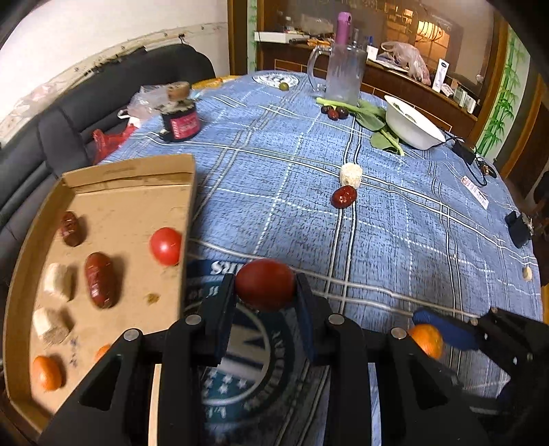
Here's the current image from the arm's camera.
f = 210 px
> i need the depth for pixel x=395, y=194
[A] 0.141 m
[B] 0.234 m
B
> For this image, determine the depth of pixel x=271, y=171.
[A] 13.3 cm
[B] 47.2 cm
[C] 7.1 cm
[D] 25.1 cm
D
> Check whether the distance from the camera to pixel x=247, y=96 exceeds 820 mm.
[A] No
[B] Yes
A
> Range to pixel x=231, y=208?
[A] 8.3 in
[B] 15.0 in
A
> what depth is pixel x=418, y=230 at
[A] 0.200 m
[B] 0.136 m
A
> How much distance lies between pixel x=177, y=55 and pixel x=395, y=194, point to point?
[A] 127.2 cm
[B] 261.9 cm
A
